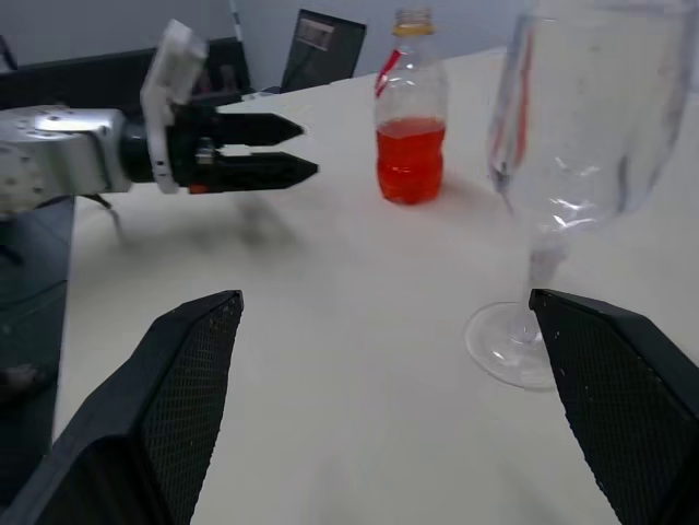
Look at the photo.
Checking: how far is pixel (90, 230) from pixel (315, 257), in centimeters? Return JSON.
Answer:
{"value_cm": 22.8}
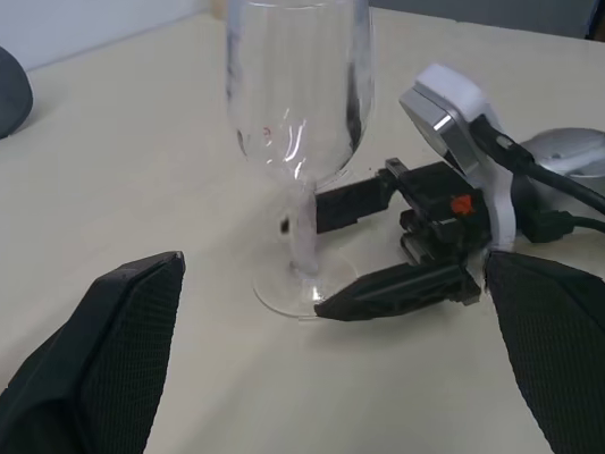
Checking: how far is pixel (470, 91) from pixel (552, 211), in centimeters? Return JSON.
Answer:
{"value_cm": 10.7}
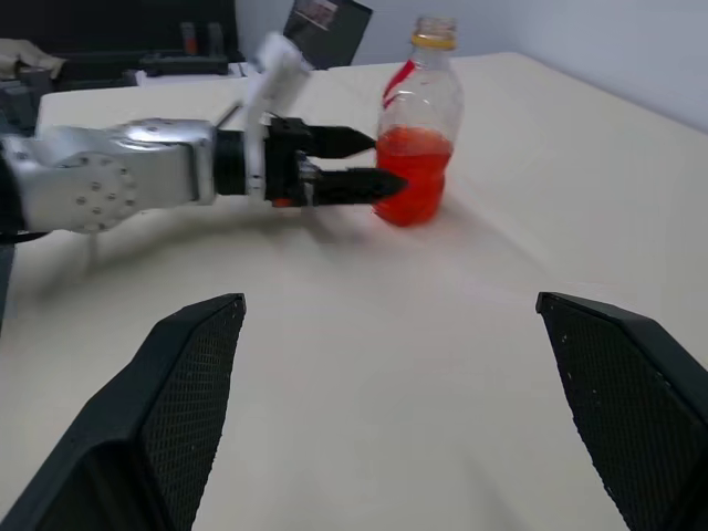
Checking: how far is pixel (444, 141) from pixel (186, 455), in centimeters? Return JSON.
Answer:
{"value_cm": 30.1}
